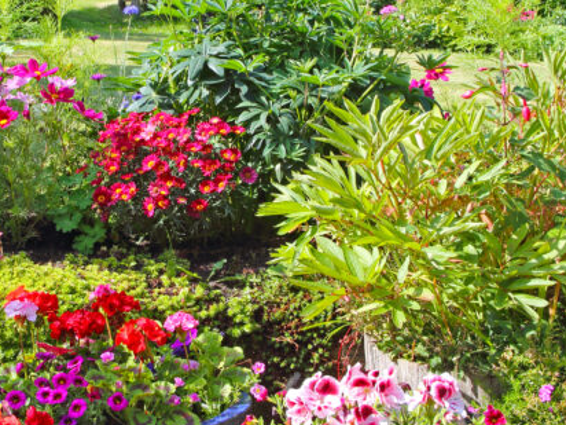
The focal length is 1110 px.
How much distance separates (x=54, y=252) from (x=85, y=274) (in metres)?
0.45

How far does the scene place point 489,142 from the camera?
2912 mm

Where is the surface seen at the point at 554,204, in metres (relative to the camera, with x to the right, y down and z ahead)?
(0.69, -0.02, 2.91)

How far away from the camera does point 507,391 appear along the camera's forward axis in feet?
8.93

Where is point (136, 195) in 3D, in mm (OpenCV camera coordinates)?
(-471, -53, 3534)

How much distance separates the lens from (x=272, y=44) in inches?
152

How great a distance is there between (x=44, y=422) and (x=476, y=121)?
4.87 ft

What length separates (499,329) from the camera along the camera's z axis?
284 cm

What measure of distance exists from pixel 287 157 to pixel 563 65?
90 centimetres

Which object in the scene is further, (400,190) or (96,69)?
(96,69)

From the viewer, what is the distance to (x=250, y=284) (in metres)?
3.37

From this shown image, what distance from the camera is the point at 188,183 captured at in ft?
11.5

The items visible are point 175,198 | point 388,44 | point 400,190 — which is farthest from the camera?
point 388,44

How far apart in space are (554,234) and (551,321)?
214mm

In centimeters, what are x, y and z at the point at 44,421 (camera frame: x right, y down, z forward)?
(-45, 40, 210)

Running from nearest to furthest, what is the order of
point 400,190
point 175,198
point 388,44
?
point 400,190
point 175,198
point 388,44

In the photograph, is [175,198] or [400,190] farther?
[175,198]

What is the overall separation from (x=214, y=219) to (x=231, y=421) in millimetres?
1071

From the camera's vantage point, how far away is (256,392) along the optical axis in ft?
8.53

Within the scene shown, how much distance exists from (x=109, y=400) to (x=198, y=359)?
0.99 feet

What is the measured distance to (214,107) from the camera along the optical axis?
3.78m

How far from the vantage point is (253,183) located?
3607mm

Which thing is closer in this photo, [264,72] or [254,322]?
[254,322]
